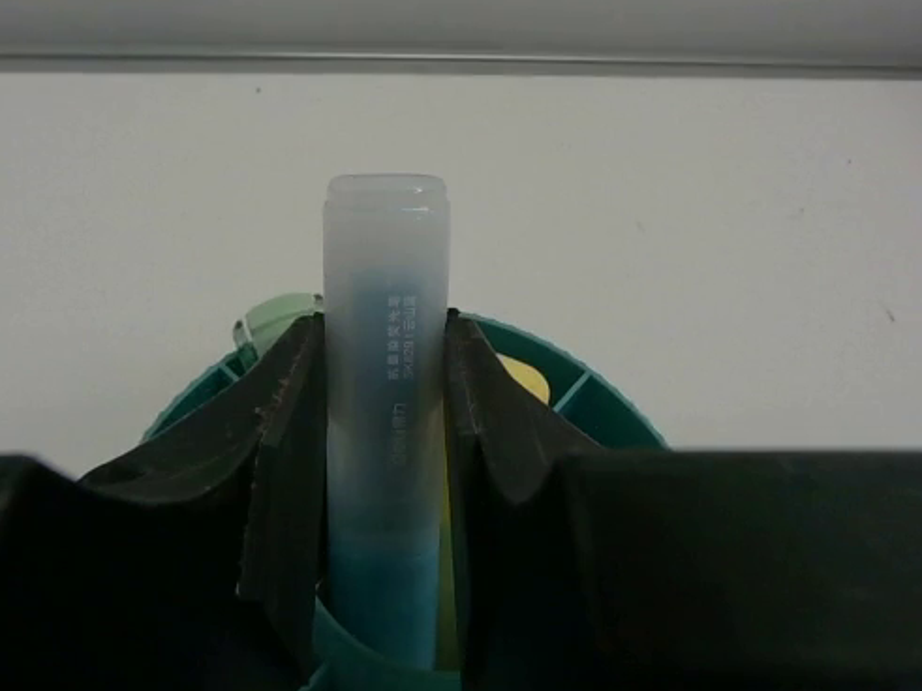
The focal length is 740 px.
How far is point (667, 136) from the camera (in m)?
0.471
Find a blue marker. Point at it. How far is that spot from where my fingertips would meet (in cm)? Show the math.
Where the fingertips would meet: pixel (386, 337), depth ≈ 14.9 cm
Blue marker: pixel (385, 284), depth ≈ 13.5 cm
Forward = object depth − fingertip depth = 13.5 − 14.9 = -1.4 cm
Right of the fingertips ≈ 0.0 cm
Down from the fingertips ≈ -1.2 cm
Total distance = √(forward² + right² + down²) = √((-1.4)² + 0.0² + (-1.2)²) = 1.8 cm
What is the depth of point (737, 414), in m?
0.325
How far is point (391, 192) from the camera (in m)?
0.133
